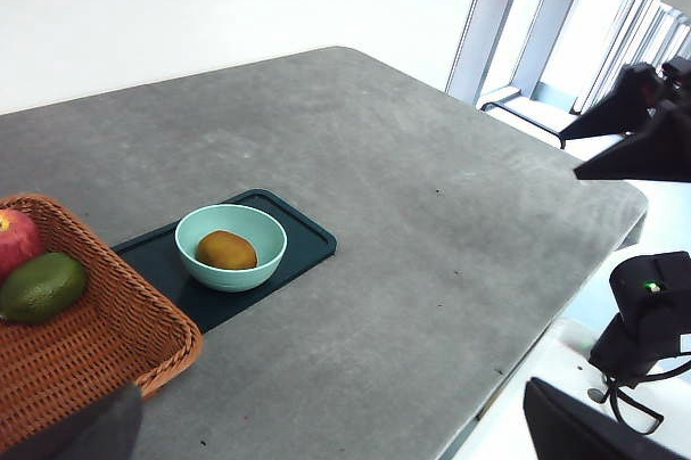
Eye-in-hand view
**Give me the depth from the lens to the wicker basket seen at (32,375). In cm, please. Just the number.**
45.6

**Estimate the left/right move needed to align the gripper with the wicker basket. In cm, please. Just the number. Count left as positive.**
26.7

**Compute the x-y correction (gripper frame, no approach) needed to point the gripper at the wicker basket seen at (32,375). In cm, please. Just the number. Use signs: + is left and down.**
(26.7, 17.5)

